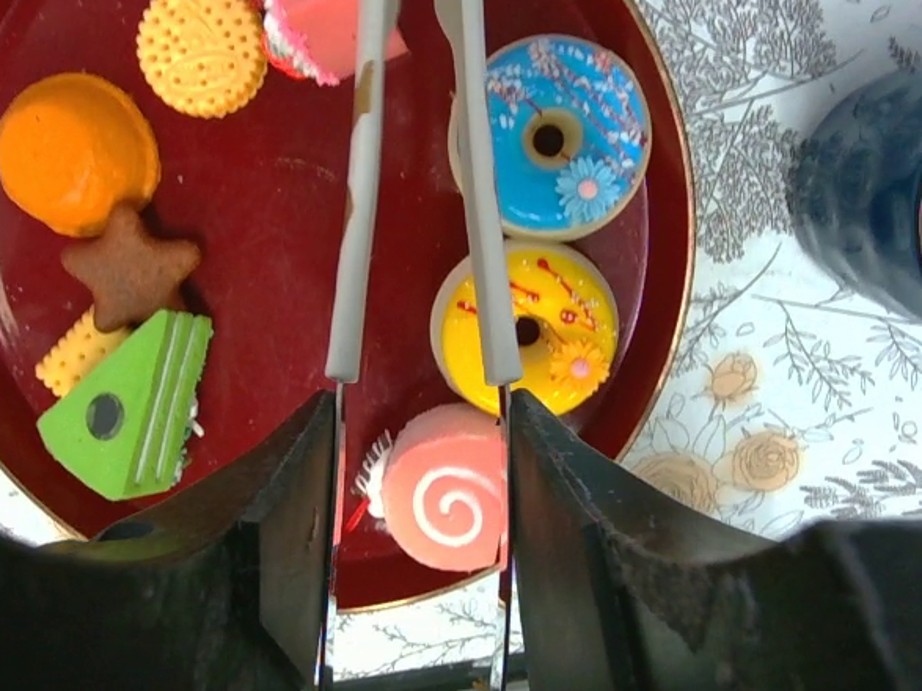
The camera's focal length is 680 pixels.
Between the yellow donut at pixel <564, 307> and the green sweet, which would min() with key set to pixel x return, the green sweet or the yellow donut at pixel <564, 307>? the green sweet
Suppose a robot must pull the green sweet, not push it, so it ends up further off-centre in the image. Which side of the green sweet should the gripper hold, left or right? left
